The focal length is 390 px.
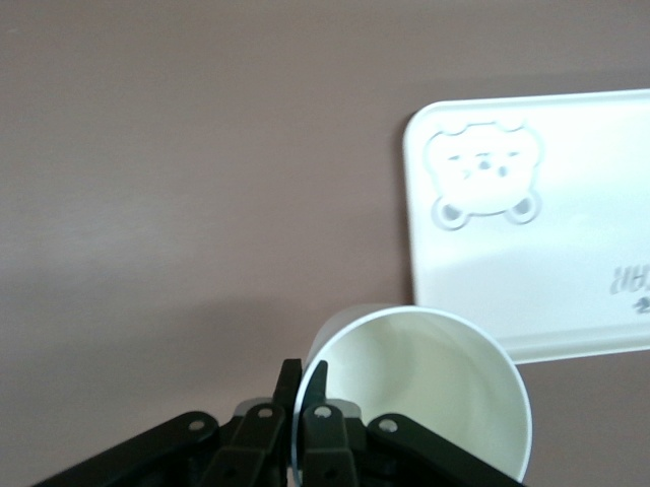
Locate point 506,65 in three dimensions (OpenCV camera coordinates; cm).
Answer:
(15.0, -15.4, 32.8)

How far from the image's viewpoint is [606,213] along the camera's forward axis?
33.9cm

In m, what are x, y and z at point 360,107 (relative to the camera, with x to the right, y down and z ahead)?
(0.026, -0.115, 0.322)

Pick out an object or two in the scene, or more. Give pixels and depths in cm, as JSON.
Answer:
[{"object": "tray", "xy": [548, 244], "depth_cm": 33.7}, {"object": "cup wall", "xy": [427, 386], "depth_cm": 20.0}]

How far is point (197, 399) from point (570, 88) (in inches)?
16.12

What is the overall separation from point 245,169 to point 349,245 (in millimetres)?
105

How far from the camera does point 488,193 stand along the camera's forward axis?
1.083 ft

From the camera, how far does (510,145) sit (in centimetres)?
32.9

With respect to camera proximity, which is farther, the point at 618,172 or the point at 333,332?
the point at 618,172

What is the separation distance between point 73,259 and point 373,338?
0.253 m

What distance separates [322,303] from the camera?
0.328 m

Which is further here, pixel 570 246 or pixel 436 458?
pixel 570 246

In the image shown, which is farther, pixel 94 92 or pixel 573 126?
pixel 573 126

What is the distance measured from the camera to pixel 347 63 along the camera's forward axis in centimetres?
31.9

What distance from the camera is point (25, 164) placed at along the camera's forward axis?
306 mm

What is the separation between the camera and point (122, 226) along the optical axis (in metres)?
0.313

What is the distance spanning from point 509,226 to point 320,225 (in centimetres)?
16.1

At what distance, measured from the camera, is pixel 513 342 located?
33.5 cm
